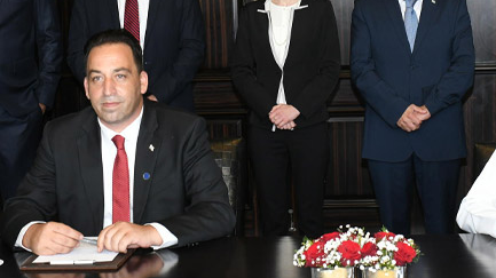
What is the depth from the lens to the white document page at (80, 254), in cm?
249.8
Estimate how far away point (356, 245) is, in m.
2.055
